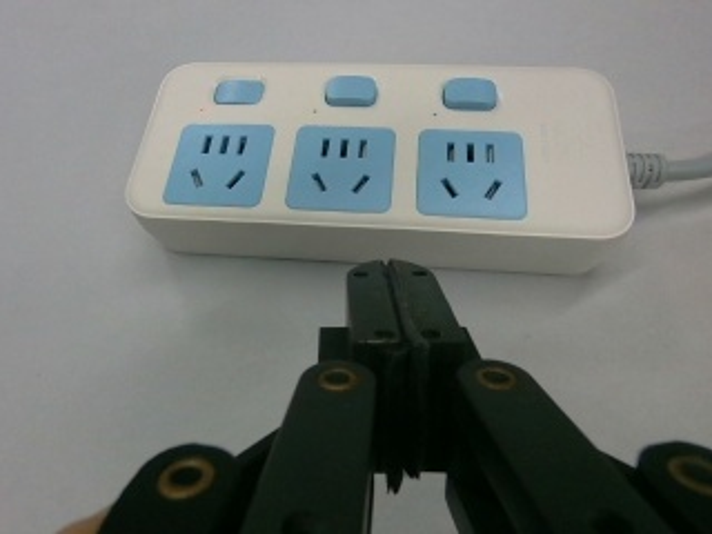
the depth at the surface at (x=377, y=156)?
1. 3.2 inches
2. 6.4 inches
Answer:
2.
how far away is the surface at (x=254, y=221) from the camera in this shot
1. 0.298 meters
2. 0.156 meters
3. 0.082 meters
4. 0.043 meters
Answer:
2.
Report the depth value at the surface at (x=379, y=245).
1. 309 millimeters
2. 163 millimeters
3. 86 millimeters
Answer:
2.
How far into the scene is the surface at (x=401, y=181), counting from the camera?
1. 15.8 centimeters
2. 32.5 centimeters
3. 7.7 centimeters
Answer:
1.
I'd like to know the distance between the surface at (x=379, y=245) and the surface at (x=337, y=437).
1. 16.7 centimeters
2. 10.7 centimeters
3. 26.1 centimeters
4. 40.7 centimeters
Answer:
2.
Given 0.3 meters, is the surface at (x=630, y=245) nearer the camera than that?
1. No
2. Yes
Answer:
2.
